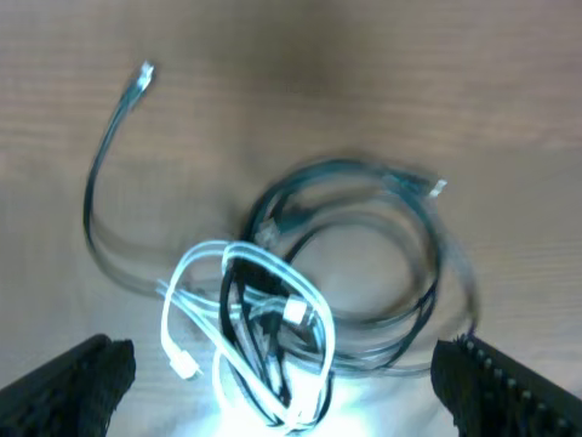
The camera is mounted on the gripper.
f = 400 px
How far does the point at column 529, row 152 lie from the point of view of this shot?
Depth: 31.9cm.
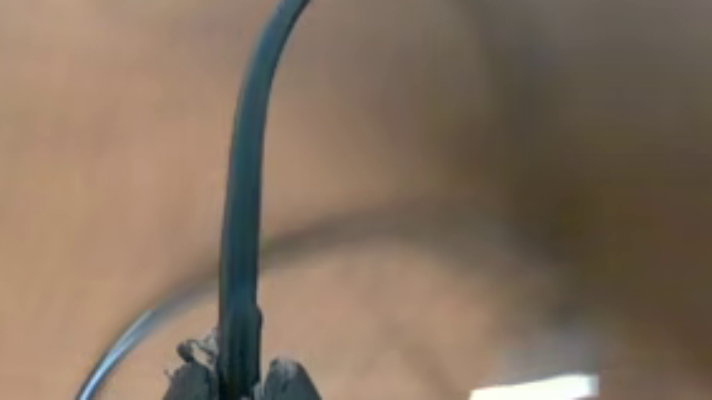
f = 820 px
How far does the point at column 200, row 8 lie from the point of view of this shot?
Depth: 30.2cm.
